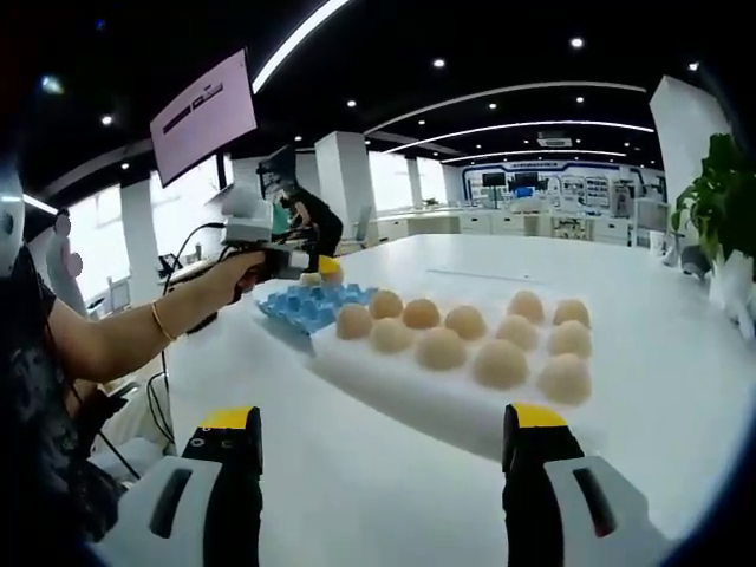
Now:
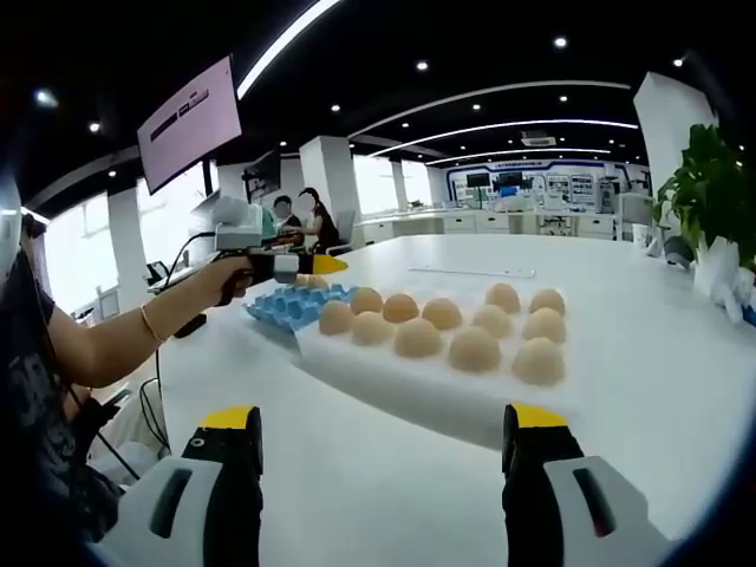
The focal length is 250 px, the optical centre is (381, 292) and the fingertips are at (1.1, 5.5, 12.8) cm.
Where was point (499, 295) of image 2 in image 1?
[524, 304]
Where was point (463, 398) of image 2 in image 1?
[488, 414]
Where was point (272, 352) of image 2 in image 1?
[284, 354]
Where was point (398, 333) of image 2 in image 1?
[419, 341]
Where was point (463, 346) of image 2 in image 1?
[489, 359]
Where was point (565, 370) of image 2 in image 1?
[590, 387]
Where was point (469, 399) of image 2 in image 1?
[494, 416]
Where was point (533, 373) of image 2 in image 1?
[560, 391]
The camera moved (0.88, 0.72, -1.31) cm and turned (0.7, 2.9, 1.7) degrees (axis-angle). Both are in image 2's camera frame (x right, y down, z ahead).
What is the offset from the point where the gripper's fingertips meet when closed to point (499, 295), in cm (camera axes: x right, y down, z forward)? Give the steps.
Match in image 1: (524, 304)
Lens distortion: too large to triangulate
Estimated depth ≈ 25.6 cm
Right of the camera ≈ 13.1 cm
Down from the camera ≈ 0.3 cm
From the fingertips = (right, down, depth) − fingertips = (13.1, 0.3, 25.6) − (1.1, 5.5, 12.8) = (12.0, -5.2, 12.8) cm
If I closed now, would that point be between the fingertips? no
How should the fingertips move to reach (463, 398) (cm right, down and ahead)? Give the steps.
Match in image 1: (488, 414)
Lens distortion: too large to triangulate
Estimated depth ≈ 15.8 cm
Right of the camera ≈ 5.8 cm
Down from the camera ≈ 7.4 cm
From the fingertips = (right, down, depth) − fingertips = (5.8, 7.4, 15.8) − (1.1, 5.5, 12.8) = (4.7, 1.9, 3.0) cm
If I closed now, would that point be between the fingertips? no
